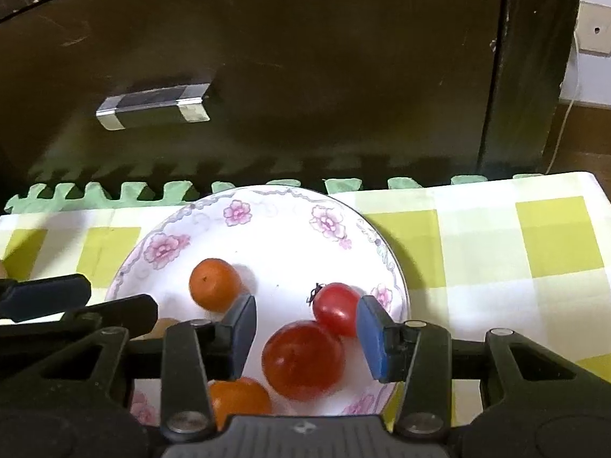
<question>Give an estimate of the distance between the flowered plate at [287, 239] and the round red tomato at [302, 358]. In centimetres, please. Roughly is fine. Just the number.</question>
<answer>9</answer>
<question>Is the round red tomato at [302, 358] small enough across to fit a 2 cm opening?</question>
<answer>No.</answer>
<question>Who's closer to the camera, the flowered plate or the round red tomato at [302, 358]?</question>
<answer>round red tomato</answer>
